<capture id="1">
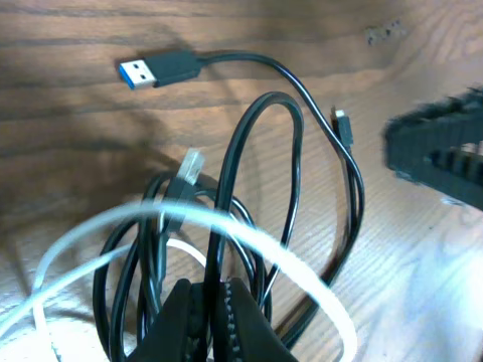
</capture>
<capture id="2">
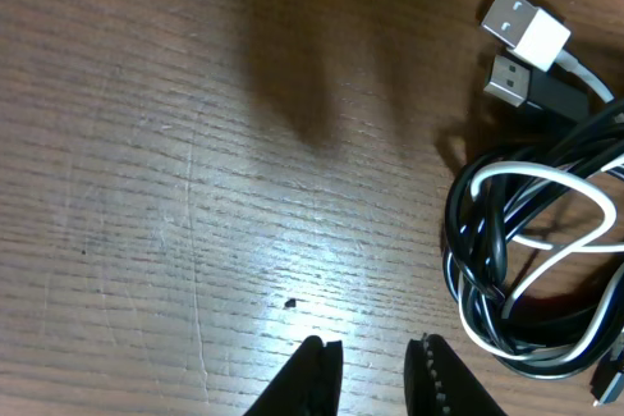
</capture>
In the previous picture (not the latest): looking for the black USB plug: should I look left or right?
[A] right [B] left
[B]
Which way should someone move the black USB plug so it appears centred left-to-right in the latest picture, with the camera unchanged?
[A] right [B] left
[B]
